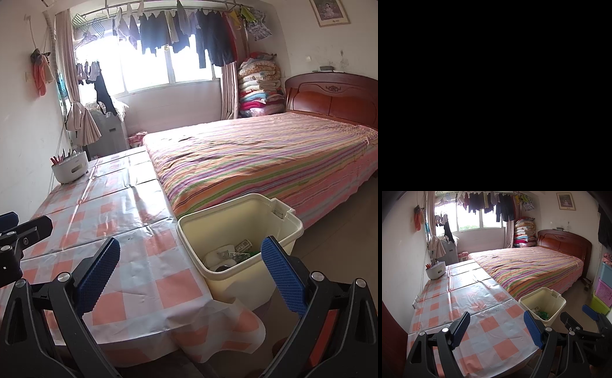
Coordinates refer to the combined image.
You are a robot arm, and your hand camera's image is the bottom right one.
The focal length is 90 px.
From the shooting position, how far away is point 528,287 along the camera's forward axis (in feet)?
1.77

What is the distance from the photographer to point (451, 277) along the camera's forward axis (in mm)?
663

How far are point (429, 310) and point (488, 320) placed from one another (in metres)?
0.32

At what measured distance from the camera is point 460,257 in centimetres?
223.2

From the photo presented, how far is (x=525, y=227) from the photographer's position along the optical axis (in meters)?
2.13

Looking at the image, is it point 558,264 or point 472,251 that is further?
point 472,251

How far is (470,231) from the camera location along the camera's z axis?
2.24 meters

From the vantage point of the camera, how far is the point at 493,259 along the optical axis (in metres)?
1.00

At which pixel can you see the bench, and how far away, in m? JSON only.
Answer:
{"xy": [471, 300], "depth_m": 0.411}

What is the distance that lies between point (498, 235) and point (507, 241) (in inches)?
14.62

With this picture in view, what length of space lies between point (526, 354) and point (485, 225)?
10.400 ft

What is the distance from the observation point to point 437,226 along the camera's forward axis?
1.24 meters

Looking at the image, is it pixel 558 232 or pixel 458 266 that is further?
pixel 558 232

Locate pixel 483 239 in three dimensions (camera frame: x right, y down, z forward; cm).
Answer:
(-45.2, -161.2, 253.0)

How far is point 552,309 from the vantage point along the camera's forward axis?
16.67 inches

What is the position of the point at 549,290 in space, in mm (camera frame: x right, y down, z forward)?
(293, 11, 431)

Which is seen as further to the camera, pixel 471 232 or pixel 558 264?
pixel 471 232

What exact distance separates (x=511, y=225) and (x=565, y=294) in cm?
265.5
